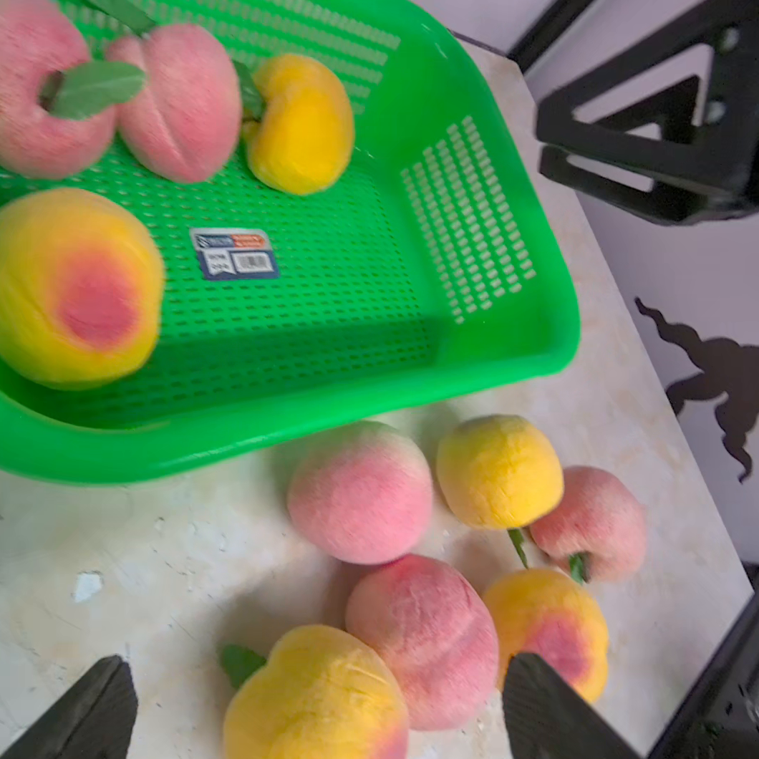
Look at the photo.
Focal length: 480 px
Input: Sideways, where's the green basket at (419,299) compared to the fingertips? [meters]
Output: 0.089 right
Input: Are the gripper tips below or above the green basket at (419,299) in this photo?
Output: below
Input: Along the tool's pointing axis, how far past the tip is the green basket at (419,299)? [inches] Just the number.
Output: 12.8
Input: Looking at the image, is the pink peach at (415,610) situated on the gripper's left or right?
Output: right
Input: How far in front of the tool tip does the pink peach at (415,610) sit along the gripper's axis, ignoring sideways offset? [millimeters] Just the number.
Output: 106
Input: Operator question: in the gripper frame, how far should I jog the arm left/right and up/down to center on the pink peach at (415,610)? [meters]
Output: 0.051 right / 0.097 down
